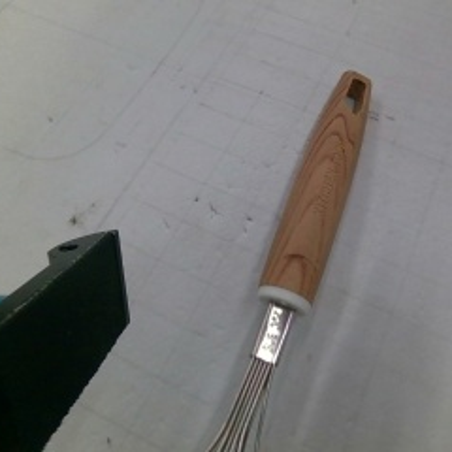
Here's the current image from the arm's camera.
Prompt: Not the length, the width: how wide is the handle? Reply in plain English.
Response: I'd put it at 0.8 inches.

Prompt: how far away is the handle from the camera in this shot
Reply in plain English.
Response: It's roughly 6.4 inches from the lens.

